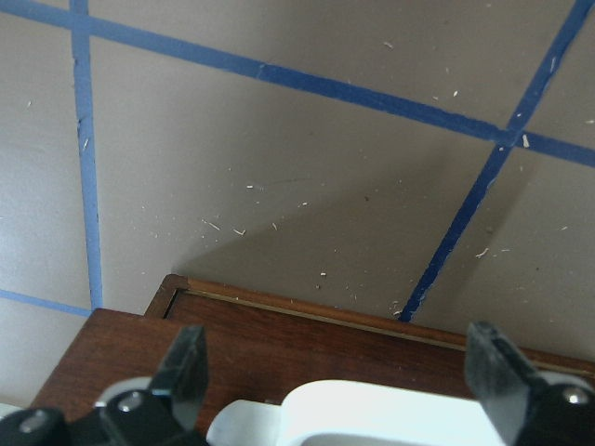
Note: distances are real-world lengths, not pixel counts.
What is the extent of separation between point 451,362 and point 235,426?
0.174m

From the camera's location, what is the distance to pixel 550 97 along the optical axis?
0.741ft

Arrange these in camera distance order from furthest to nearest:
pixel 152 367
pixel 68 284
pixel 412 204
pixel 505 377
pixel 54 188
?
1. pixel 68 284
2. pixel 54 188
3. pixel 412 204
4. pixel 152 367
5. pixel 505 377

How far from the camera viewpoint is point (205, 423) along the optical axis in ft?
0.770

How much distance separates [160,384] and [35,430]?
2.8 cm

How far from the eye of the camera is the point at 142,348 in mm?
259

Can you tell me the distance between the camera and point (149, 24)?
22.5 cm

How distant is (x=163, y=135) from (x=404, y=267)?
0.180 meters

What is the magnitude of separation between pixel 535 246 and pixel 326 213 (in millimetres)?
137

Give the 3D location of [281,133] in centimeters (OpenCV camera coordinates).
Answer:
(-1.4, -5.2, 25.3)

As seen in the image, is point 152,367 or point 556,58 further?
point 152,367

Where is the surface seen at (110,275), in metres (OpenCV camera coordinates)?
(-0.151, 0.041, 0.336)

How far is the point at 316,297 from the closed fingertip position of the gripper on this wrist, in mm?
170

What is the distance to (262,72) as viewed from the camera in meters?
0.234

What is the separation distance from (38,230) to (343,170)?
228 mm

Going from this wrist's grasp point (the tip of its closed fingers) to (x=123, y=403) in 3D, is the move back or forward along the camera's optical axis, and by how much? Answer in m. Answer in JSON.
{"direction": "back", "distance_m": 0.064}

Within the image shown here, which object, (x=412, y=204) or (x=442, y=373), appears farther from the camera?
(x=442, y=373)

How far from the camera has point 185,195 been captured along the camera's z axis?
285mm

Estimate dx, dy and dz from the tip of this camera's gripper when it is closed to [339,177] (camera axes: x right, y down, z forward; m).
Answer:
(0.010, -0.066, 0.106)

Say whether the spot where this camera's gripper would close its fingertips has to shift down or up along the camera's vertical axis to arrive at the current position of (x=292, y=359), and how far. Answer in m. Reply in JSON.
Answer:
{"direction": "down", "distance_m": 0.051}

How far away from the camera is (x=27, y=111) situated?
0.859ft

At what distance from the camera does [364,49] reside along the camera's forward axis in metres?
0.221

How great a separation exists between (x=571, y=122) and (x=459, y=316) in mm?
156

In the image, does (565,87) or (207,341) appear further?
(207,341)

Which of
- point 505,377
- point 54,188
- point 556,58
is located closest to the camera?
point 505,377

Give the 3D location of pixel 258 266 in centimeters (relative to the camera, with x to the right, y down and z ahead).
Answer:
(-3.3, 3.2, 31.5)

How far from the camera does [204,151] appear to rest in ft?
0.870
